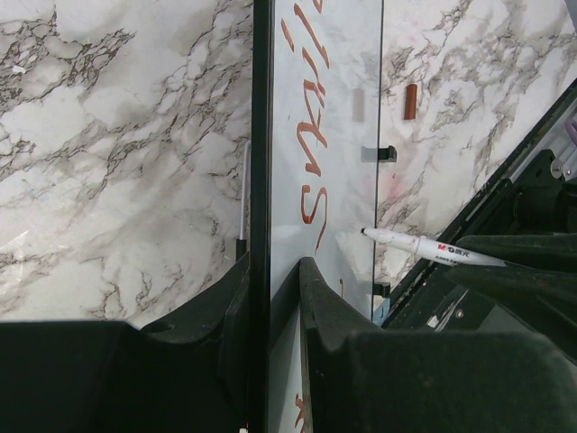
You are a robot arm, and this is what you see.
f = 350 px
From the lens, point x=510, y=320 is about 51.4 centimetres away.
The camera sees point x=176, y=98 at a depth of 31.4 centimetres.
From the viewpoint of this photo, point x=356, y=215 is 25.8 centimetres away.
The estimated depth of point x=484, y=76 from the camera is 46.8 centimetres.
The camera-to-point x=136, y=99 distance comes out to 30.2 centimetres.
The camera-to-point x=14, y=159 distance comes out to 27.1 centimetres.
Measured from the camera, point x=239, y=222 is 34.4 centimetres away.
